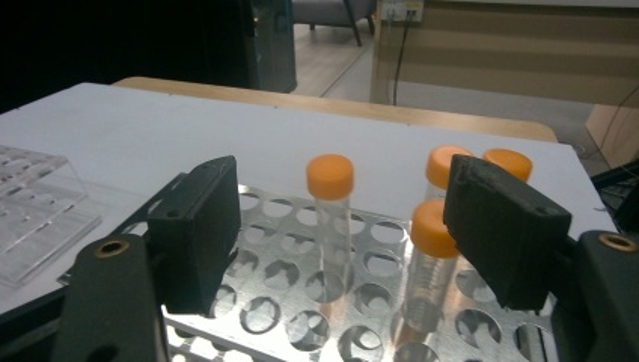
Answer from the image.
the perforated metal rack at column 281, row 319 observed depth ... 14.7 cm
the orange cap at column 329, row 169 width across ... 1.9 cm
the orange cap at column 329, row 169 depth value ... 14.1 cm
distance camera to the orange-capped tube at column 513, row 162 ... 14.5 cm
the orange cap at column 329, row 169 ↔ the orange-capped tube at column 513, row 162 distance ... 8.2 cm
